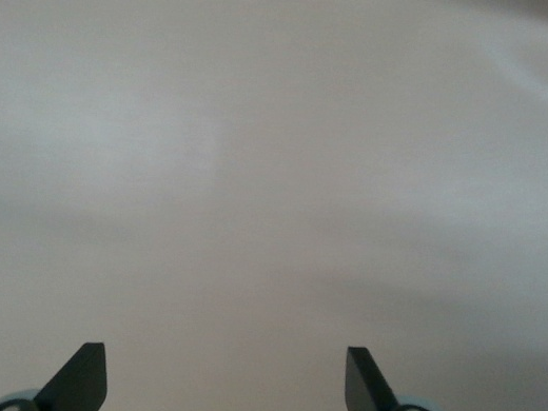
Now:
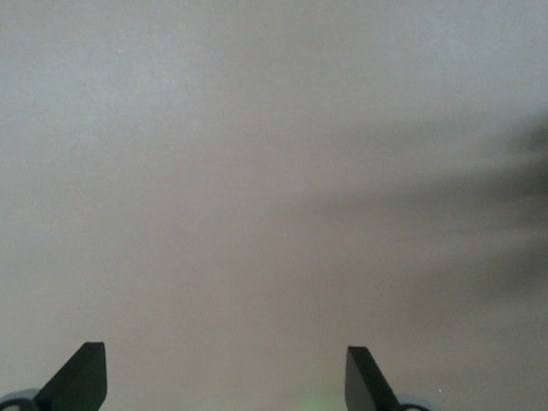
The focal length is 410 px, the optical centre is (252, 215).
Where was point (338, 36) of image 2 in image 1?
[264, 221]
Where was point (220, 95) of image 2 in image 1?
[122, 236]
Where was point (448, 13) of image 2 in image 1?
[384, 237]
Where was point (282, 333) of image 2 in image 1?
out of view
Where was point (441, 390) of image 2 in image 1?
out of view
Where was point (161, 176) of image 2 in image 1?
[31, 297]
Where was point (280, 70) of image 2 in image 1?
[193, 233]
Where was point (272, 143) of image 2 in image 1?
[161, 305]
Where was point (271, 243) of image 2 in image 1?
out of view
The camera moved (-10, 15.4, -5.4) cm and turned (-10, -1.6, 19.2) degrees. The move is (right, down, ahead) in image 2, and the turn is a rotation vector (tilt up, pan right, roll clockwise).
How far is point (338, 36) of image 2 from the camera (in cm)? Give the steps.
Same point in image 1: (264, 221)
Lens distortion: small
Without the rotation = (264, 221) rotated by (10, 1.6, -19.2) degrees = (265, 144)
Disparity in y = 144 − 36 = 108 px
Pixels from centre = 144 − 215 = -71 px
Depth = (focal length × move down − pixels from centre × move ahead) / disparity = (410 × 15.4 − (-71) × (-5.4)) / 108 = (6314 − 383.4) / 108 = 5930.6 / 108 = 54.9 cm
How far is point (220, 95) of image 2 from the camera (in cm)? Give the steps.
Same point in image 1: (122, 236)
Lens distortion: small
Without the rotation = (122, 236) rotated by (10, 1.6, -19.2) degrees = (137, 205)
Disparity in y = 205 − 95 = 110 px
Pixels from centre = 205 − 215 = -10 px
Depth = (focal length × move down − pixels from centre × move ahead) / disparity = (410 × 15.4 − (-10) × (-5.4)) / 110 = (6314 − 54) / 110 = 6260 / 110 = 56.9 cm
